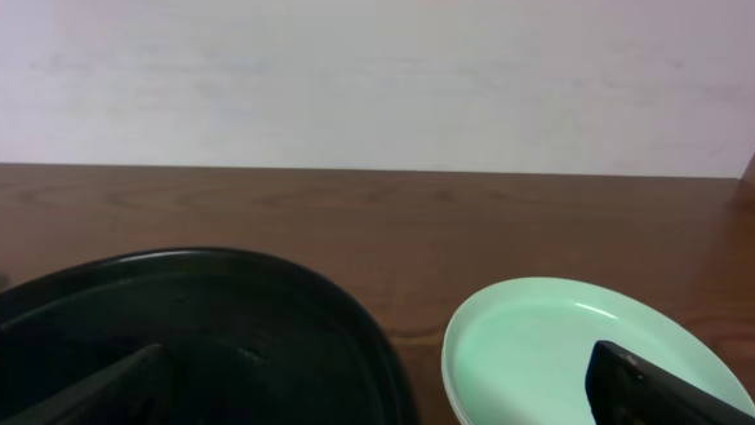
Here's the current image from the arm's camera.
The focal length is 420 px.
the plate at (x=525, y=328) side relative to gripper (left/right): right
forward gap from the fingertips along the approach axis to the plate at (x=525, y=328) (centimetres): 19.2
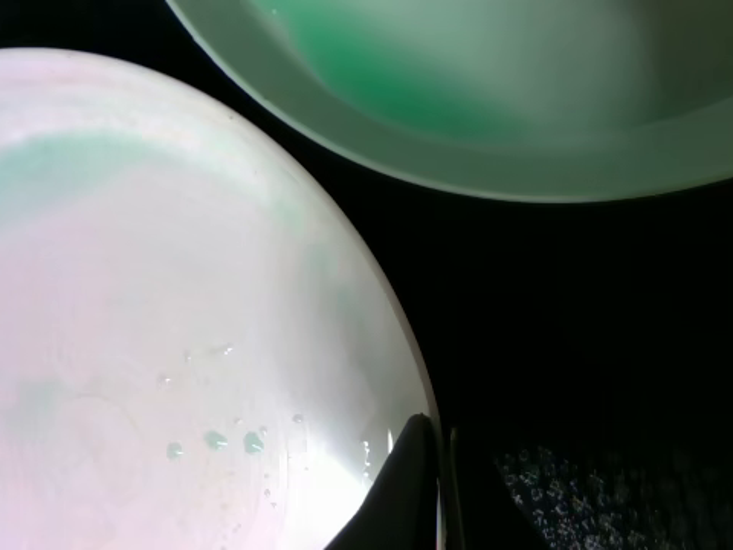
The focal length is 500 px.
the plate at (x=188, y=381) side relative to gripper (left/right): left
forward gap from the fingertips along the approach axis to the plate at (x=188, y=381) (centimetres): 2.3
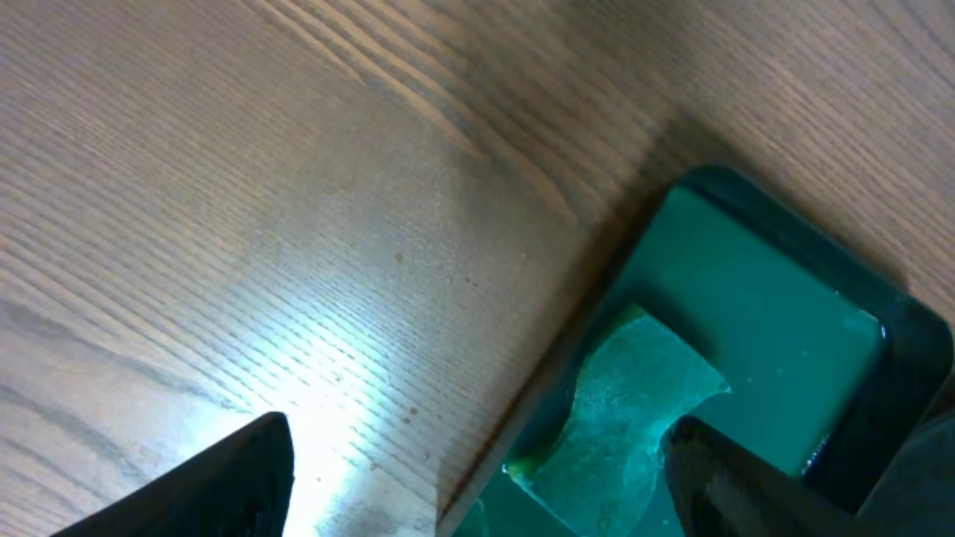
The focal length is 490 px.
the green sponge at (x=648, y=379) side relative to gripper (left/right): right
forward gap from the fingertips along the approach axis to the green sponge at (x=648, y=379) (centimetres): 13.3
